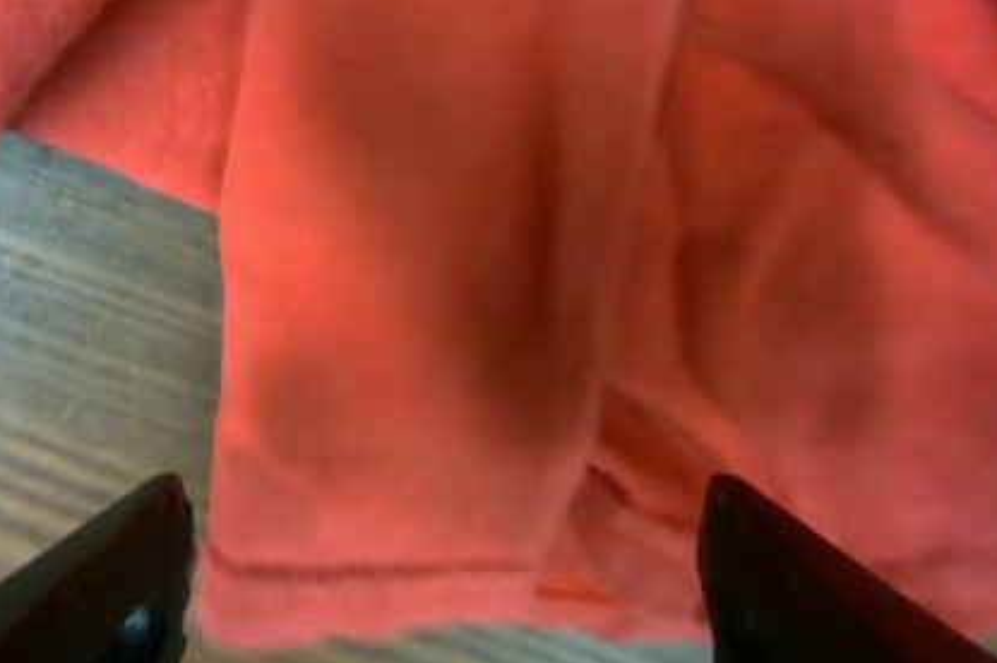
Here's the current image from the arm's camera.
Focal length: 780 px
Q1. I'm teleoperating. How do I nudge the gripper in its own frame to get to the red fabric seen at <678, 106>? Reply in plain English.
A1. In the tool frame, the red fabric seen at <678, 106> is offset from the fingertips by 3.3 cm right, 4.0 cm up and 3.8 cm forward.

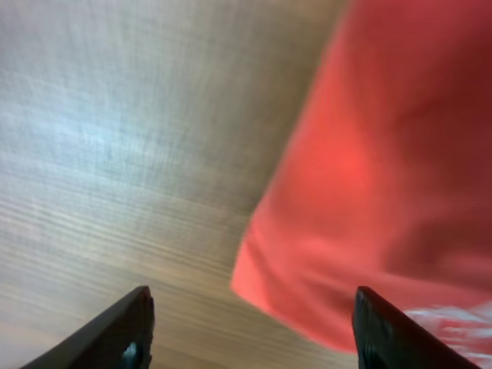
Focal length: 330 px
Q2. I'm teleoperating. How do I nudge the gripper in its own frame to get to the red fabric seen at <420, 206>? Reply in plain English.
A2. In the tool frame, the red fabric seen at <420, 206> is offset from the fingertips by 7.1 cm right, 0.2 cm up and 5.3 cm forward.

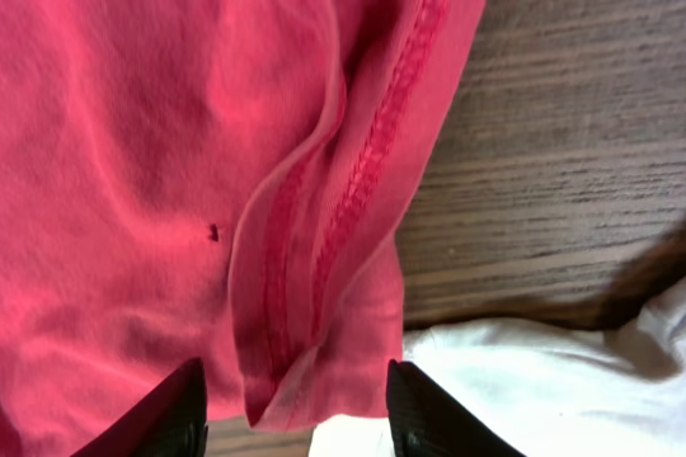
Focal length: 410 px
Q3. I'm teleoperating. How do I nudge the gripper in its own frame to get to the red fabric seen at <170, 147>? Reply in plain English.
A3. In the tool frame, the red fabric seen at <170, 147> is offset from the fingertips by 3.2 cm left, 4.8 cm up and 2.3 cm forward.

